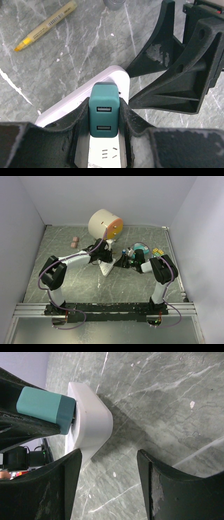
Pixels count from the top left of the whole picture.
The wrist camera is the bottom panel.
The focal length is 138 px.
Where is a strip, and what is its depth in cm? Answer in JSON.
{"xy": [91, 422], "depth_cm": 11.8}
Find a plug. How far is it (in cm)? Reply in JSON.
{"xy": [45, 408], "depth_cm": 11.8}
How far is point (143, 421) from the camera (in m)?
0.15
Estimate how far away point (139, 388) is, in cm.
15.7
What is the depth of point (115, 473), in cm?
19.2
